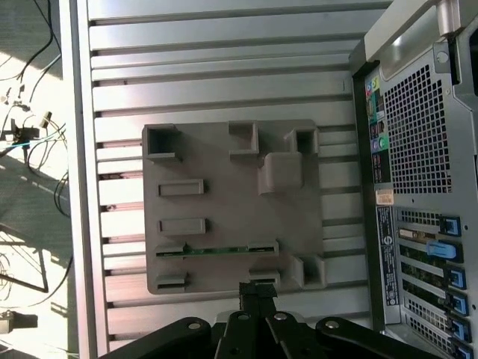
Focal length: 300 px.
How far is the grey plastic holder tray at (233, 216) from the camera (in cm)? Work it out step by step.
Real span: about 21.4 cm
Opposite edges: (145, 210), (320, 203)
Span in pixels = sqrt((320 - 145)^2 + (210 - 203)^2) = 175 px
Distance = focal length * real span / span in pixels = 300 * 21.4 / 175 = 36.7 cm
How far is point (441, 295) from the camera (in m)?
0.276
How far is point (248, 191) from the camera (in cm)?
36.4
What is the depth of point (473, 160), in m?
0.208
